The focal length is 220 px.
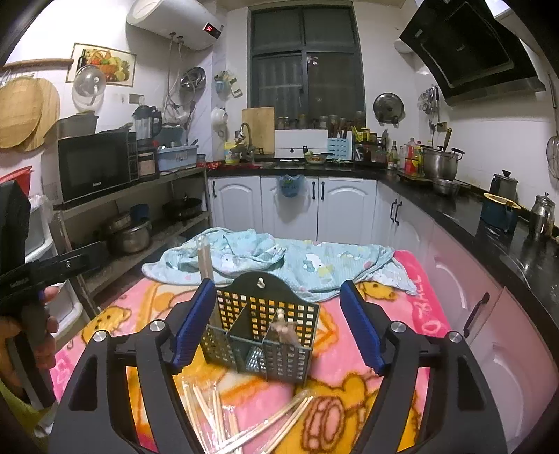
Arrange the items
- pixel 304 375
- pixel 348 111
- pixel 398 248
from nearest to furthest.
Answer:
pixel 304 375, pixel 398 248, pixel 348 111

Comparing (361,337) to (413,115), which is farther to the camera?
(413,115)

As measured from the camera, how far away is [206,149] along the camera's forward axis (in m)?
1.77

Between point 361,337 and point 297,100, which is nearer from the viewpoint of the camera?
point 361,337

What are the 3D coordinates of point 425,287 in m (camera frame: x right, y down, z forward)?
(0.387, 0.154, 0.451)

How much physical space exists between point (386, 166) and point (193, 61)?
2.02 meters

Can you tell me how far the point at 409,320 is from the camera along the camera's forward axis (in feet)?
1.19

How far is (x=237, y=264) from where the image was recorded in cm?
56.1

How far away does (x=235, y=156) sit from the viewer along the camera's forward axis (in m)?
1.96

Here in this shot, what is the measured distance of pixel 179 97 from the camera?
1.50 m

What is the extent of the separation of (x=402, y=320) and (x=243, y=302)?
33.0 cm

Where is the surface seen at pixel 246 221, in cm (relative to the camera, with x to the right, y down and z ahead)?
(-23.7, -5.9, 164.7)

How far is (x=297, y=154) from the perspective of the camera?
190.4cm

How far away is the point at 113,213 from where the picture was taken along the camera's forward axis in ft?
3.55

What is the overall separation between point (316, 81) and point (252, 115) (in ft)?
2.40

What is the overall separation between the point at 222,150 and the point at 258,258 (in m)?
1.70

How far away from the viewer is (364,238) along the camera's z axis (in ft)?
4.91

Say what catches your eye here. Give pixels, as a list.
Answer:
- black counter (474, 234)
- dark green perforated utensil caddy (259, 335)
